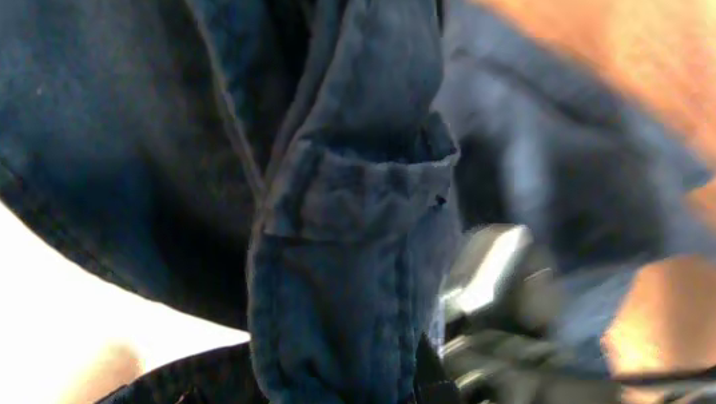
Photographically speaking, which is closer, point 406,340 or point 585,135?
point 406,340

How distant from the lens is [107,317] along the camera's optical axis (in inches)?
9.62

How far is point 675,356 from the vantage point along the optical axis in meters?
0.41

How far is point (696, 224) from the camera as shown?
0.37m

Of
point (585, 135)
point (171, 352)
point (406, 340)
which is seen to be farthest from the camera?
point (585, 135)

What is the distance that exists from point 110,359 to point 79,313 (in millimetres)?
33

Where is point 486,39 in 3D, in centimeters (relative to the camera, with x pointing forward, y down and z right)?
(27.0, -10.3, 8.2)

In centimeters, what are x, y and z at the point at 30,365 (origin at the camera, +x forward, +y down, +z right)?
(23.9, 8.9, -17.9)

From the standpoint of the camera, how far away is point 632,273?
0.36 m

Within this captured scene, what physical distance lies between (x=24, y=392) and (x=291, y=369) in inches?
9.91

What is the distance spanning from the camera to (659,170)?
34.1 cm

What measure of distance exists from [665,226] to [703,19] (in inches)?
6.48

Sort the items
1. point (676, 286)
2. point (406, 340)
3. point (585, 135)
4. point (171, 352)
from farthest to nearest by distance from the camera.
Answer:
point (676, 286) → point (585, 135) → point (171, 352) → point (406, 340)

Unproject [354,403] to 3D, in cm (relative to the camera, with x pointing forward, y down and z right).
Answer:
(7.3, 3.4, -0.1)

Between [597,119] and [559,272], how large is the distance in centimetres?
11.7

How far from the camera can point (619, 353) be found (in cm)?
38.3

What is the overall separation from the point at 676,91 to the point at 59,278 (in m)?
0.43

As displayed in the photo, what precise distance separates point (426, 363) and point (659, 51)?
0.35 m

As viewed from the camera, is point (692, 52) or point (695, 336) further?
point (695, 336)

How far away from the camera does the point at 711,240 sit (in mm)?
381

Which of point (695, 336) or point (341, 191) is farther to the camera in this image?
point (695, 336)

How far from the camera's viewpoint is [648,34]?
304mm

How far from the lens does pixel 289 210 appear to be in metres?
0.08
